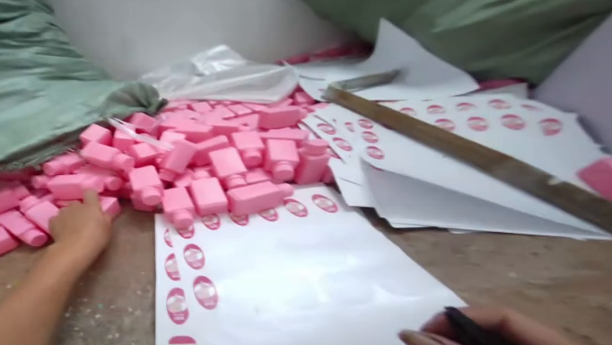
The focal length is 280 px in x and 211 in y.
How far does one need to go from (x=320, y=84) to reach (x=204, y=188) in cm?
55.0

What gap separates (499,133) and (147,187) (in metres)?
0.574

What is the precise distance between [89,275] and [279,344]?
0.229 meters

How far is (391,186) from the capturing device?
1.592 ft

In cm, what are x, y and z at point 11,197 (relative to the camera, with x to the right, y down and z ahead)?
(-41.9, 3.3, 29.2)

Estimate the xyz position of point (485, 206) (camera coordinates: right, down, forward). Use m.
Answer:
(0.188, 0.061, 0.482)

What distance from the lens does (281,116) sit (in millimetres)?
606

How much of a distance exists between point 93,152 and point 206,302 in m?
0.312

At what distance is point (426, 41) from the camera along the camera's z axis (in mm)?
827

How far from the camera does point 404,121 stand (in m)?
0.648

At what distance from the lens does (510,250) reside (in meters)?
0.450

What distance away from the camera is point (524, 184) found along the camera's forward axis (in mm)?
538

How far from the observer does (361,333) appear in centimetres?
28.8

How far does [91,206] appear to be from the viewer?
28.7cm

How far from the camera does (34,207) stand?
0.282 meters

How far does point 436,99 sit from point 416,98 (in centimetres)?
3.0

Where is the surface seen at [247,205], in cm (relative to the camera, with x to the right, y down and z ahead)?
(-6.5, 5.4, 39.3)

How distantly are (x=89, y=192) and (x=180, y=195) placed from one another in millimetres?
133
